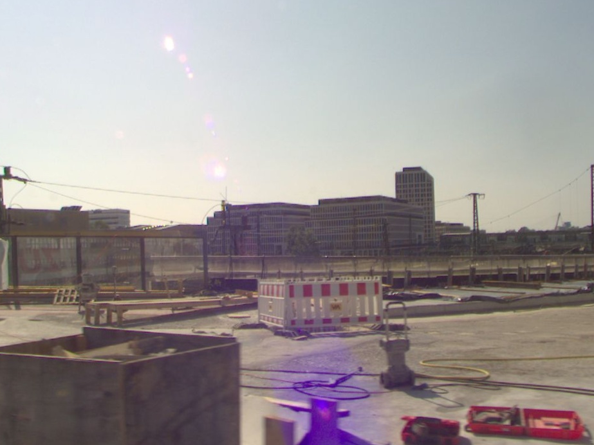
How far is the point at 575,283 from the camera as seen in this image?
1089 inches

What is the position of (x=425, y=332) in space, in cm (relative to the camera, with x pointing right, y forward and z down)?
(267, 1332, 221)

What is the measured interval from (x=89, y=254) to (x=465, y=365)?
564 inches

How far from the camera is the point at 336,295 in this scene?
1338cm

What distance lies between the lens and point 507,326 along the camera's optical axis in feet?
47.7

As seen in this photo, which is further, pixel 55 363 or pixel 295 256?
pixel 295 256

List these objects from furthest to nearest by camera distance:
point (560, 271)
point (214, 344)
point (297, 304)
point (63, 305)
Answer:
point (560, 271) > point (63, 305) > point (297, 304) > point (214, 344)

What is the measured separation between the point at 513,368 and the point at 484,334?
477cm

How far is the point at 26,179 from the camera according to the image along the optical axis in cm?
3333

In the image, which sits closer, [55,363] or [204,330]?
[55,363]

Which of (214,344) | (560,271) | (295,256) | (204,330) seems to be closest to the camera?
(214,344)

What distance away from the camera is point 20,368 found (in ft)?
28.0

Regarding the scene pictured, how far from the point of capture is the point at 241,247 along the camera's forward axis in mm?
26698

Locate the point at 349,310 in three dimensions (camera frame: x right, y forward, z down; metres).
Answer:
(1.25, 15.31, 2.07)

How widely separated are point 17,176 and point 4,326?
20.5m

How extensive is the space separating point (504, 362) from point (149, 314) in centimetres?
1086

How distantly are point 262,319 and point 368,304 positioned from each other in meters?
2.52

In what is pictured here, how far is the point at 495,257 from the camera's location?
27.2m

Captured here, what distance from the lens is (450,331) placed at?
1351cm

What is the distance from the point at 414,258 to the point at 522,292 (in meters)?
4.52

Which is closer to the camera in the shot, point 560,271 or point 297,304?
point 297,304

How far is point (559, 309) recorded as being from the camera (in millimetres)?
19829

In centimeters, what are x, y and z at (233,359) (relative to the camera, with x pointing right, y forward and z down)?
(-97, 941, 198)
